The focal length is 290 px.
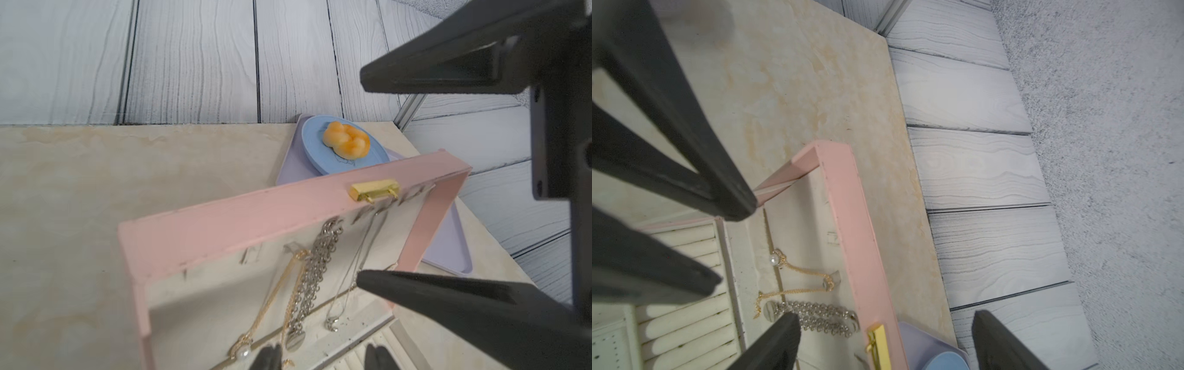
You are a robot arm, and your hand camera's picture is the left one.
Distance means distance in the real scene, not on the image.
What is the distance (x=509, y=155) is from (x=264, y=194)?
687mm

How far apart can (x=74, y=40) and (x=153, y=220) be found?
1.197 feet

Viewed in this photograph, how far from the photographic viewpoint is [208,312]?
0.14m

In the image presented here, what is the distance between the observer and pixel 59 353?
0.842ft

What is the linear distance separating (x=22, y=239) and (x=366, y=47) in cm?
58.7

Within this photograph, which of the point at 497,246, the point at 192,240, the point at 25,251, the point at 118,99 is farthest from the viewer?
the point at 497,246

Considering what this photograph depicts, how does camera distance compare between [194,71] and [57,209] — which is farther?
[194,71]

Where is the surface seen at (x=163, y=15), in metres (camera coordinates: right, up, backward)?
(-0.169, 0.204, -0.390)

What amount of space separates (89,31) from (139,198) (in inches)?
7.54

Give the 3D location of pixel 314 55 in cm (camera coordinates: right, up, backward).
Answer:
(3.6, 21.9, -53.2)

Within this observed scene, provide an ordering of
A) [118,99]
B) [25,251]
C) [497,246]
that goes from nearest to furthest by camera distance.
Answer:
[25,251] < [118,99] < [497,246]

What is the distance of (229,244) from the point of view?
0.11 meters

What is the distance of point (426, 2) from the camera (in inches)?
23.67

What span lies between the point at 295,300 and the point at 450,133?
2.197 feet

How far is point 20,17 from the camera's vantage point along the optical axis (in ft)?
1.08

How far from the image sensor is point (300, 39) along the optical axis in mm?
501

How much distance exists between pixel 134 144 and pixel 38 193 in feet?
0.40

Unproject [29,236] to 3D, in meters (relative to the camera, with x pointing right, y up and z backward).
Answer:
(-0.262, -0.047, -0.305)

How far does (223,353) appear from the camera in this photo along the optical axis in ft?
0.59

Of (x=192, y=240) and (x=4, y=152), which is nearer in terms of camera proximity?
(x=192, y=240)

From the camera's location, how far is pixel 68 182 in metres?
0.36

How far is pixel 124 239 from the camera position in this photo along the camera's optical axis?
10.2cm
